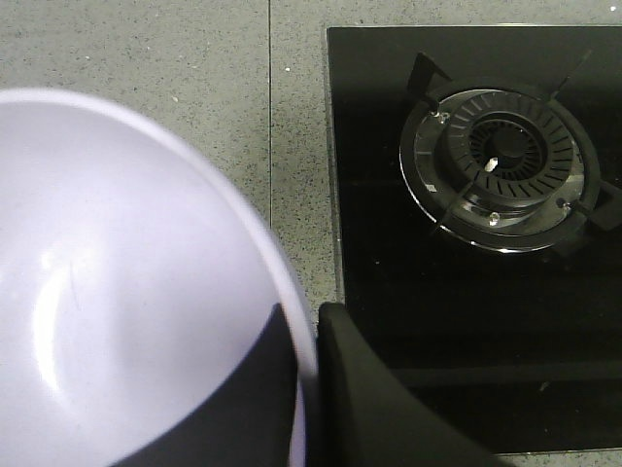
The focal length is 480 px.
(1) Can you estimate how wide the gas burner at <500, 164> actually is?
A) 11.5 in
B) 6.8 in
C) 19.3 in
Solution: B
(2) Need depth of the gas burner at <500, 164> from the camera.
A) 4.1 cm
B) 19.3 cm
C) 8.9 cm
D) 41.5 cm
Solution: D
